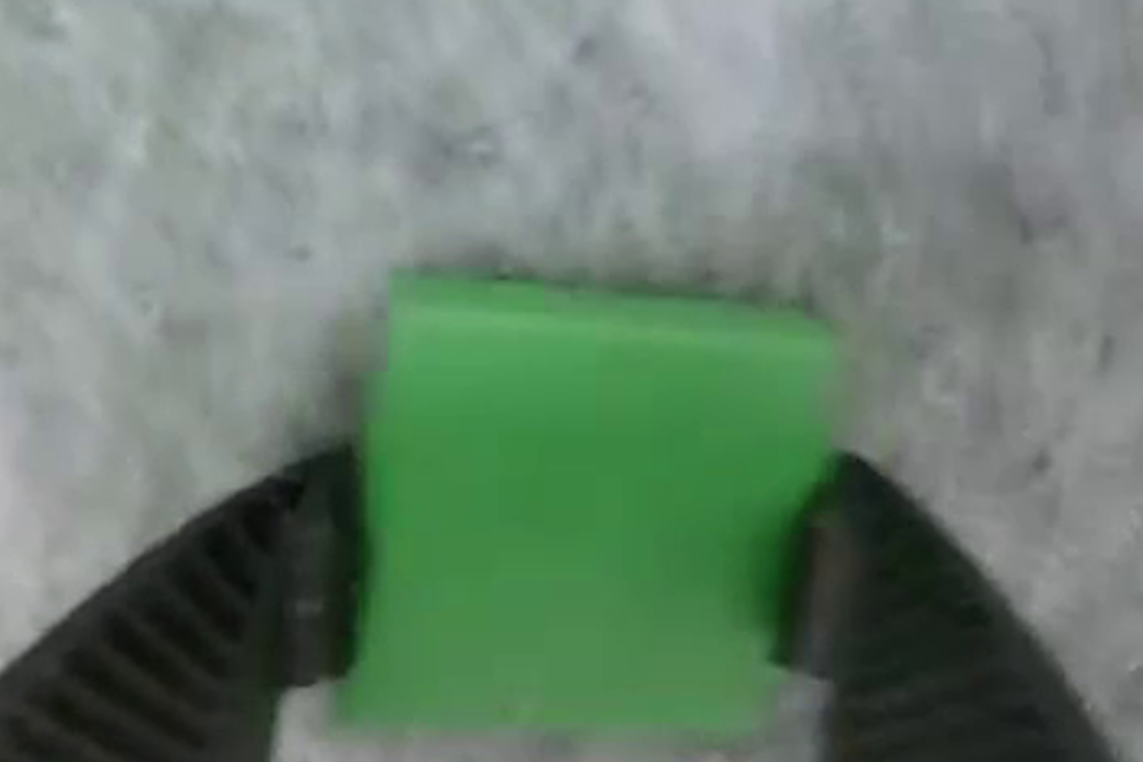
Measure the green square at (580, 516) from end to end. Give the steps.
True span ≈ 3.2 cm
Opposite edges: (364, 497), (789, 536)
Span in the image = √((789 − 364)² + (536 − 497)²) = 427 px
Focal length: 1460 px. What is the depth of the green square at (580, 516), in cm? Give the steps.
Distance = focal length × true span ÷ span in the image = 1460 × 3.2 ÷ 427 = 10.9 cm
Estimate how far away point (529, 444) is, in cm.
10.6
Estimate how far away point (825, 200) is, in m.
0.11
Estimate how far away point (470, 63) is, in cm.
10.6
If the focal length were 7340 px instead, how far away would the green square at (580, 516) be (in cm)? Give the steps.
Distance = focal length × true span ÷ span in the image = 7340 × 3.2 ÷ 427 = 55.0 cm
